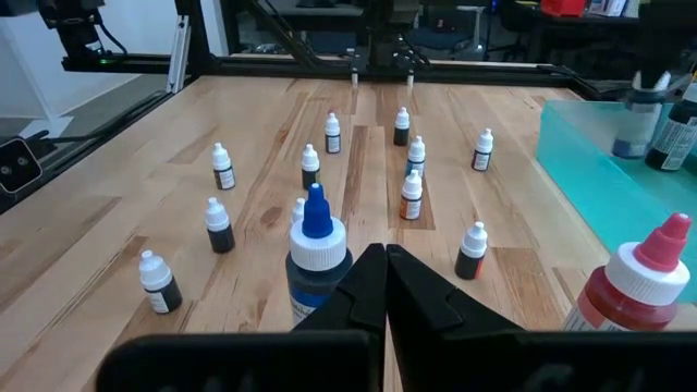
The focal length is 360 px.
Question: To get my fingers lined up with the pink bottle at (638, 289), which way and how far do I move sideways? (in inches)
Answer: 4.5 inches right to line up with the pink bottle at (638, 289).

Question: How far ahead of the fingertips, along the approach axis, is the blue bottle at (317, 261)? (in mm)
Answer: About 50 millimeters.

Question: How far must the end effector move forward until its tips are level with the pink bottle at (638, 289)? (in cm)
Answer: 3.4 centimeters.

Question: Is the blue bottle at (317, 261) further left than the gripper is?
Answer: Yes.

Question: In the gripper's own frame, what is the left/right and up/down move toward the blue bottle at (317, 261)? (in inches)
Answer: The sideways and vertical offset from the gripper's axis to the blue bottle at (317, 261) is 1.1 inches left and 1.2 inches down.

